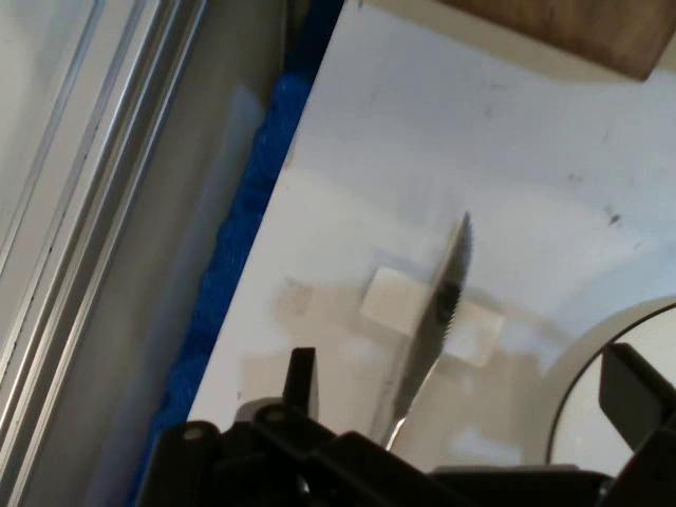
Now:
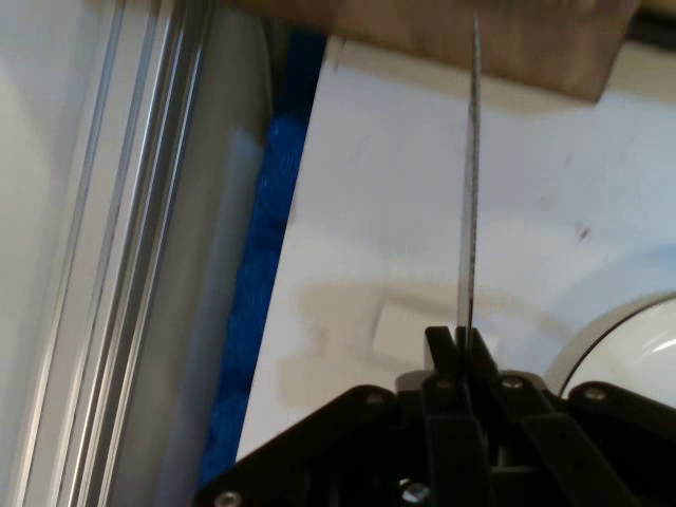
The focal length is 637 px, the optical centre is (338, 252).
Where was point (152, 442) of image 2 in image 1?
[101, 399]
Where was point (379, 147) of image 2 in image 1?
[398, 97]
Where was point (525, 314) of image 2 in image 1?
[531, 300]
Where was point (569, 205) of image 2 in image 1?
[598, 187]
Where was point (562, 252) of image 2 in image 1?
[582, 238]
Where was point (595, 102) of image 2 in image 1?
[642, 81]
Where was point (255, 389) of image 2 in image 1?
[221, 344]
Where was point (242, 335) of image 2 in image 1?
[214, 297]
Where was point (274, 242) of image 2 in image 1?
[263, 204]
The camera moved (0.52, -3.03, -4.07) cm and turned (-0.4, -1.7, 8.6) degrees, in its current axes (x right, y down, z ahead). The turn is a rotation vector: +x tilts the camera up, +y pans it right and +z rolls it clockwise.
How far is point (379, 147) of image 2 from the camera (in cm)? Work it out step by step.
Same point in image 1: (398, 97)
Lens distortion: small
Without the rotation = (398, 97) rotated by (0.4, 1.7, -8.6) degrees = (393, 83)
Shift in y = 83 - 147 = -64 px
Pixels from centre = 83 - 252 = -169 px
Depth = (focal length · move down - pixels from centre · move ahead) / shift = (637 · (-3.03) - (-169) · (-4.07)) / (-64) = (-1930.11 - 687.83) / (-64) = -2617.94 / (-64) = 40.9 cm
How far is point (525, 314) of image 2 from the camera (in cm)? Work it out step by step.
Same point in image 1: (531, 300)
Lens distortion: small
Without the rotation = (531, 300) rotated by (0.4, 1.7, -8.6) degrees = (556, 265)
Shift in y = 265 - 314 = -49 px
Pixels from centre = 265 - 252 = 13 px
Depth = (focal length · move down - pixels from centre · move ahead) / shift = (637 · (-3.03) - 13 · (-4.07)) / (-49) = (-1930.11 - (-52.91)) / (-49) = -1877.2 / (-49) = 38.3 cm
